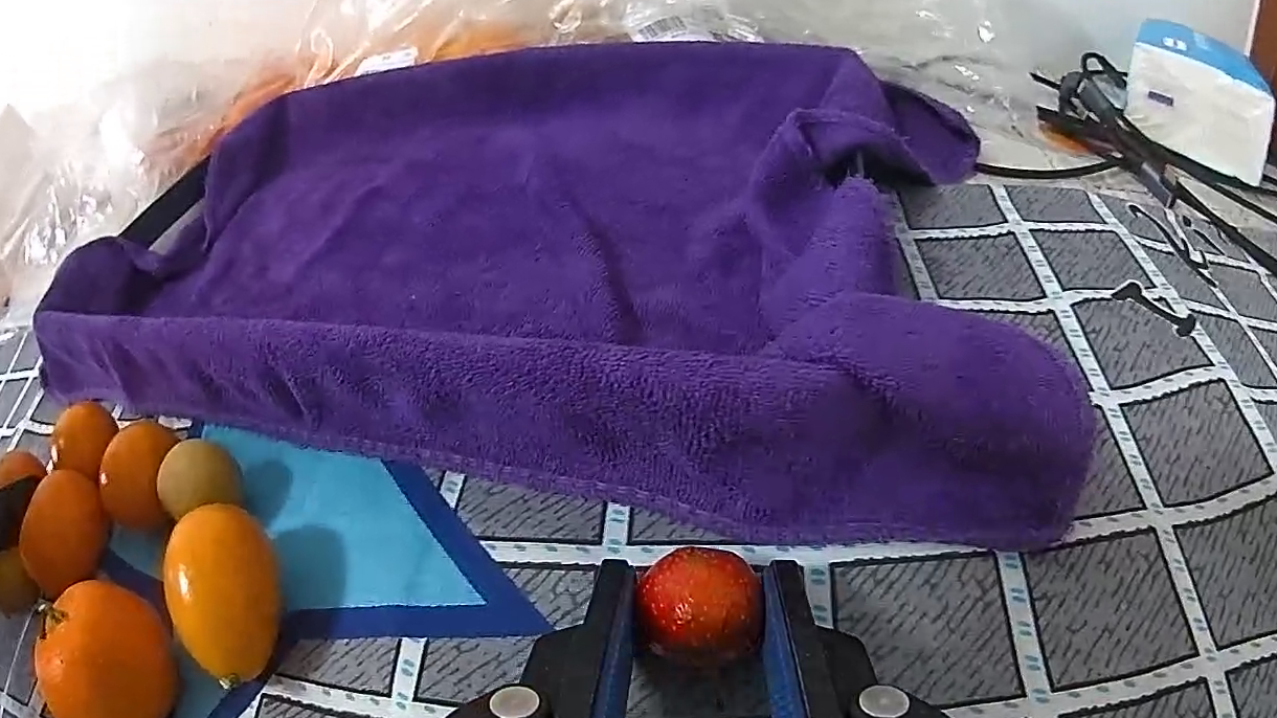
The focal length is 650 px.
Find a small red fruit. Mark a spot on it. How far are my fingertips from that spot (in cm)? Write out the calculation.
Where the fingertips would meet: pixel (703, 594), depth ≈ 12.9 cm
Small red fruit: pixel (700, 605), depth ≈ 10.7 cm
Forward = object depth − fingertip depth = 10.7 − 12.9 = -2.2 cm
Right of the fingertips ≈ -0.1 cm
Down from the fingertips ≈ -0.4 cm
Distance = √(forward² + right² + down²) = √((-2.2)² + (-0.1)² + (-0.4)²) = 2.2 cm
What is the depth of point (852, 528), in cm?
12.9
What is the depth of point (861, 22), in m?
0.304
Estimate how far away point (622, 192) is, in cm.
22.3
